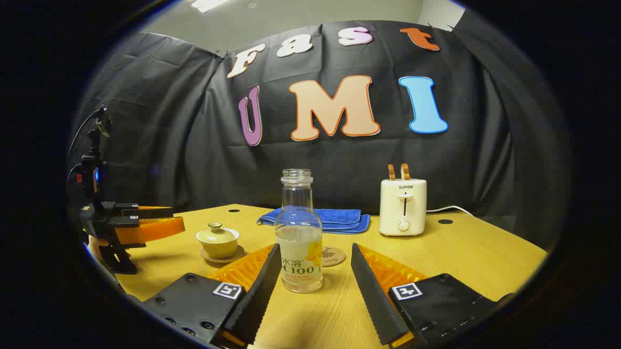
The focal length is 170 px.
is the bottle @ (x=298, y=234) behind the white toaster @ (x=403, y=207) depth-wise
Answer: No
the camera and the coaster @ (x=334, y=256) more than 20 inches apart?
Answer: No
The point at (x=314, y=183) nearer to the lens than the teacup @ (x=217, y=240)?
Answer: No
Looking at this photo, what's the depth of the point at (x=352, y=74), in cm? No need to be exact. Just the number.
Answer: 59
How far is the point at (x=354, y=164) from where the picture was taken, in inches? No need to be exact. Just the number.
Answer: 24
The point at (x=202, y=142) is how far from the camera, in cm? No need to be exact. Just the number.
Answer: 94
